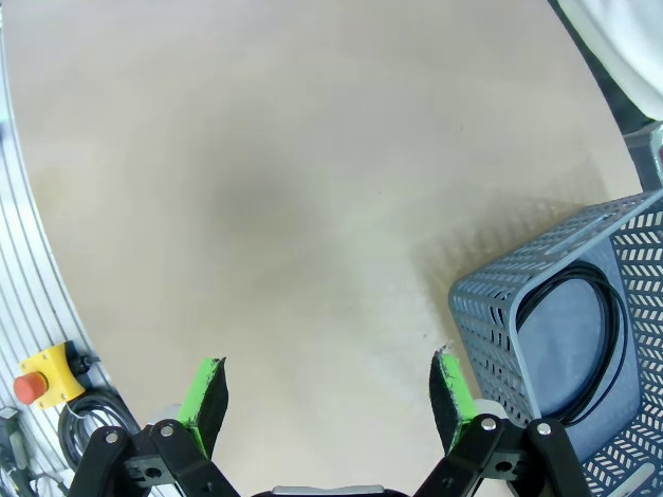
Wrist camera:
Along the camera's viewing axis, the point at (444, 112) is 321 millimetres out.
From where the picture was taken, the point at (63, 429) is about 415 millimetres away.
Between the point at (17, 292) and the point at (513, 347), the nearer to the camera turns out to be the point at (513, 347).
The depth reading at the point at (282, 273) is 313 millimetres.
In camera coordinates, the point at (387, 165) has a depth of 318 millimetres.
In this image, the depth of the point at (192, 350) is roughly 307 millimetres.
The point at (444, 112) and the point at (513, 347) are 215 millimetres apart.
